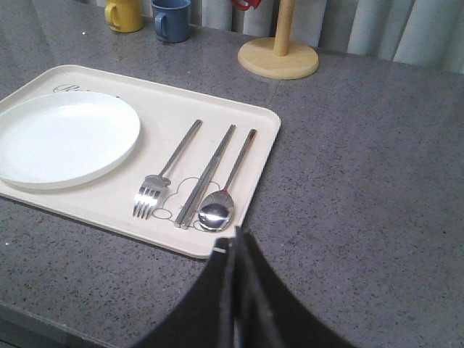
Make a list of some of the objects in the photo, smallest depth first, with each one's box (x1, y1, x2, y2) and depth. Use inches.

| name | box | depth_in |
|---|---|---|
| metal spoon | [198, 129, 257, 232] | 15.1 |
| metal fork | [133, 120, 202, 220] | 15.8 |
| white plate | [0, 91, 140, 189] | 18.3 |
| beige tray | [0, 65, 281, 258] | 20.6 |
| wooden mug rack | [238, 0, 319, 80] | 25.6 |
| blue mug | [152, 0, 191, 43] | 26.6 |

